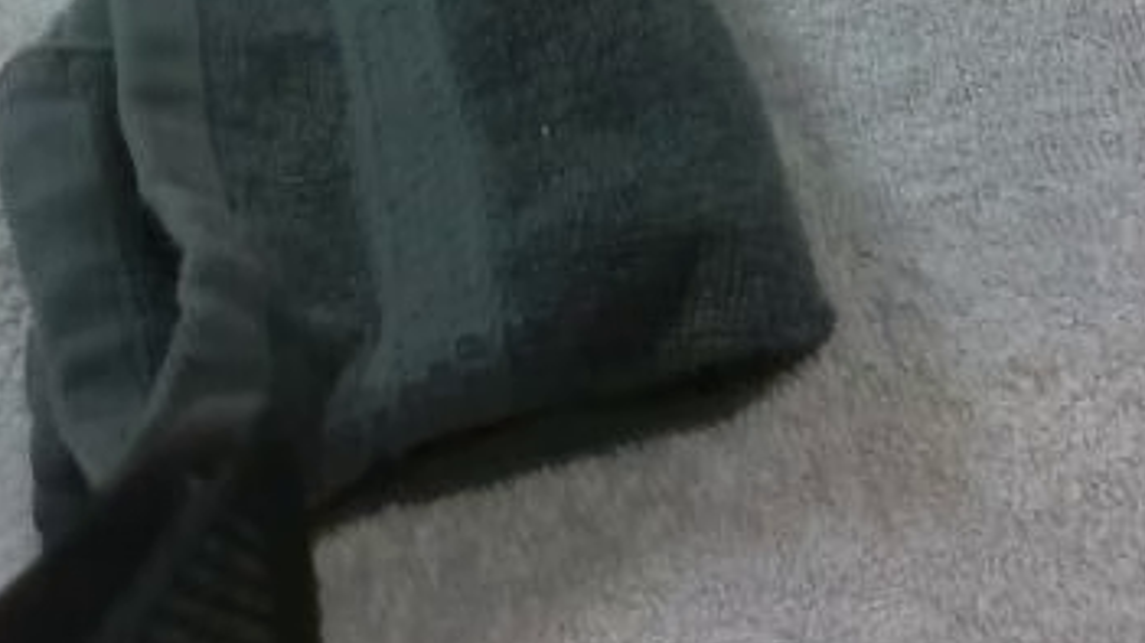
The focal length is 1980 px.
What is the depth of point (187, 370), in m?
0.326
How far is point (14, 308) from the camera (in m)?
0.398
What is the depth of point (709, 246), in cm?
33.8
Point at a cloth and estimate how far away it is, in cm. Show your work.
Location: (389, 155)
Edge pixels: (18, 244), (729, 39)
Apparent size = sqrt((729 - 18)**2 + (244 - 39)**2) = 740 px
Actual size ~ 13.2 cm
Distance from the camera = focal length * actual size / apparent size = 1980 * 13.2 / 740 = 35.3 cm
